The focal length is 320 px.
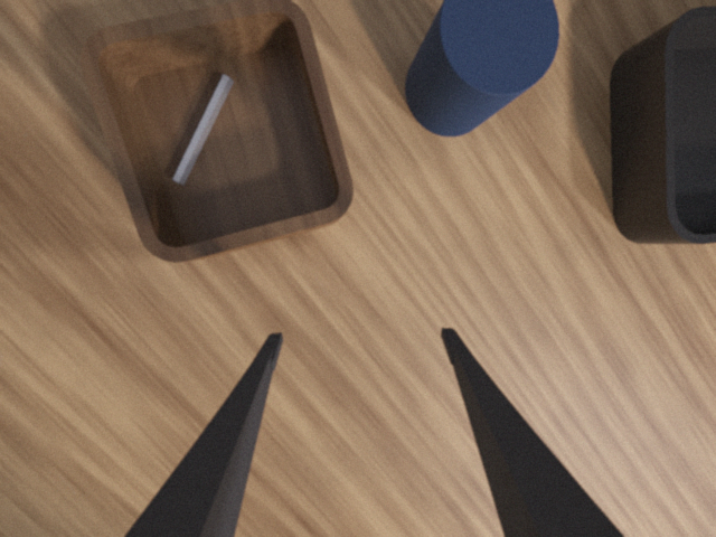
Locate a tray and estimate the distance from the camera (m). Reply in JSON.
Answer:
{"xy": [245, 140], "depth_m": 0.171}

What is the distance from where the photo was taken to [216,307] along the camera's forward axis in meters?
0.18

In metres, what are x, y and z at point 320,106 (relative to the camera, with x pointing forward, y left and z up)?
(0.149, 0.017, 0.075)

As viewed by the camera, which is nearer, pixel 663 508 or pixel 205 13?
pixel 205 13

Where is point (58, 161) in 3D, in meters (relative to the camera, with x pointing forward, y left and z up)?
(0.164, 0.152, 0.054)

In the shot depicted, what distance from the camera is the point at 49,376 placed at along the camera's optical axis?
171 mm

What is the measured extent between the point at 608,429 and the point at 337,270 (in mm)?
209

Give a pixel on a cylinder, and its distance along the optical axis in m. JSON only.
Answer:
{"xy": [479, 60], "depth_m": 0.132}

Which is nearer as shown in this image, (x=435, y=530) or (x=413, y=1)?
(x=413, y=1)

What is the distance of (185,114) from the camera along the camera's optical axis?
0.17 m

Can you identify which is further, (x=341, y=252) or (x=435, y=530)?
(x=435, y=530)

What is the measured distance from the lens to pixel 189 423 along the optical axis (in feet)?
0.60

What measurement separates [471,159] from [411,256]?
6.7 cm

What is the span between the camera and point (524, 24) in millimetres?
133

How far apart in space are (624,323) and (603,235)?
60 mm

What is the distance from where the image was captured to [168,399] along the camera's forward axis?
17.9 centimetres

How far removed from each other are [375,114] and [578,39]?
0.13m

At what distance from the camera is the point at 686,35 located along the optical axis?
18.2 centimetres

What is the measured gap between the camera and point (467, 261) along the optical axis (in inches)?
7.63
